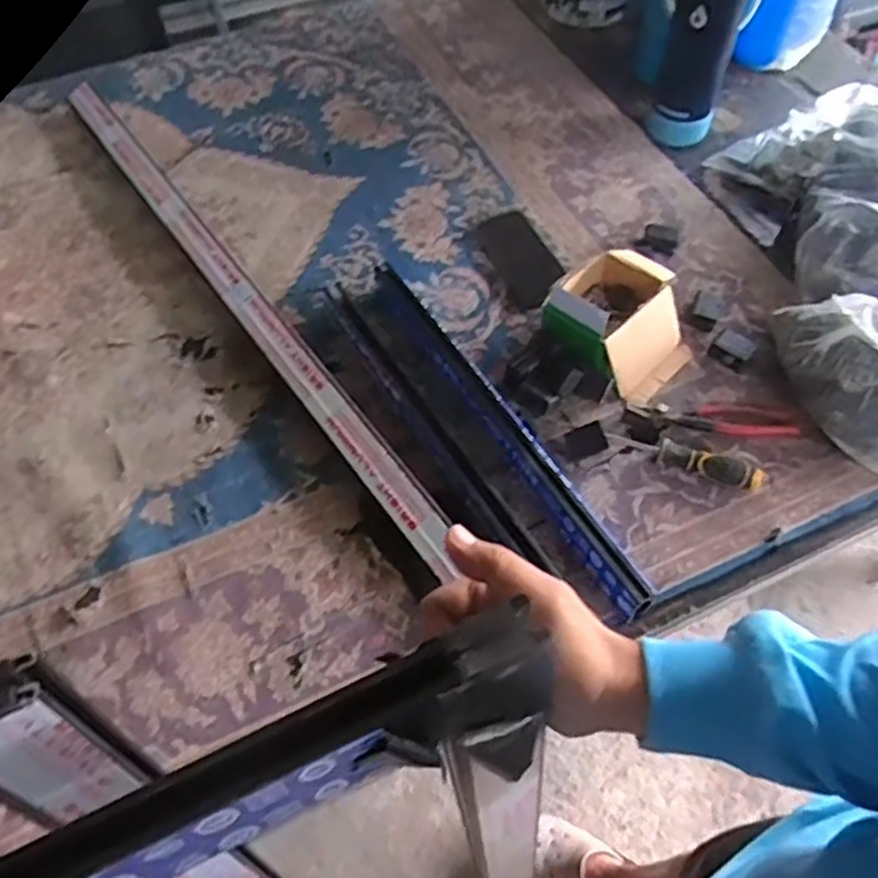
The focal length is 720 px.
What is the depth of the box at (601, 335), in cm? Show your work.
Opposite edges: (569, 273), (674, 373)
True size parallel to the image plane ≈ 17.3 cm
Size in pixels = √((674 - 569)² + (373 - 273)²) = 145 px
Distance = focal length × true size / size in pixels = 720 × 17.3 / 145 = 85.9 cm
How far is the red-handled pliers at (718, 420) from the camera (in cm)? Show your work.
Opposite edges: (651, 415), (797, 425)
True size parallel to the image plane ≈ 16.7 cm
Size in pixels = √((797 - 651)² + (425 - 415)²) = 146 px
Distance = focal length × true size / size in pixels = 720 × 16.7 / 146 = 82.4 cm
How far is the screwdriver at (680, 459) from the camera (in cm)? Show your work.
Opposite edges: (607, 440), (768, 478)
True size parallel to the image plane ≈ 18.1 cm
Size in pixels = √((768 - 607)² + (478 - 440)²) = 165 px
Distance = focal length × true size / size in pixels = 720 × 18.1 / 165 = 79.0 cm
